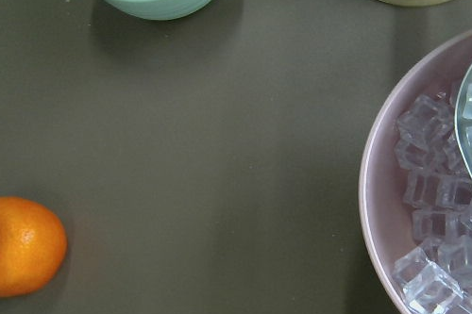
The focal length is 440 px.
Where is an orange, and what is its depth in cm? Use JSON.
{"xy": [18, 247], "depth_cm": 29.2}
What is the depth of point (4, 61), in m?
0.39
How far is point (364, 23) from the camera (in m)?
0.36
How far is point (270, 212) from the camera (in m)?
0.33
